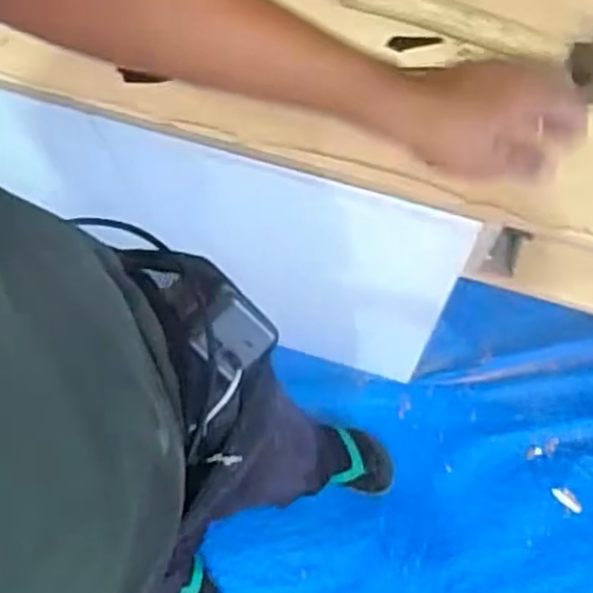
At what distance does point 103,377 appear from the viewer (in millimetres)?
369

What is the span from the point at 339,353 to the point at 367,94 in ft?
2.886

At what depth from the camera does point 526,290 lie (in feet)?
2.797

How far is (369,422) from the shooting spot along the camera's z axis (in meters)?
1.435

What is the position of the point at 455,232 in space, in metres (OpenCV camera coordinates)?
(0.160, -0.065, 0.710)

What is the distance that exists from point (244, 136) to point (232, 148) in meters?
0.025

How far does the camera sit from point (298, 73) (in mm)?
432

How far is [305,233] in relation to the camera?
0.839 m

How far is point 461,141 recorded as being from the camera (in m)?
0.445

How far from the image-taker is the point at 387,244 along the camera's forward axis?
0.793m

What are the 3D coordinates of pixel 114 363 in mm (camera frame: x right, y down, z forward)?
(-91, 32, 383)

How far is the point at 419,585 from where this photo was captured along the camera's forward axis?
1.351 meters

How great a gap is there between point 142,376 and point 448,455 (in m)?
1.096

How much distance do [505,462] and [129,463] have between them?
1.156 meters

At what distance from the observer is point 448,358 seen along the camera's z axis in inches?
56.55

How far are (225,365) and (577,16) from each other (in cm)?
51.1

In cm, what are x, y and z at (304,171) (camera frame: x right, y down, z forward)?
(1.0, -12.3, 69.1)
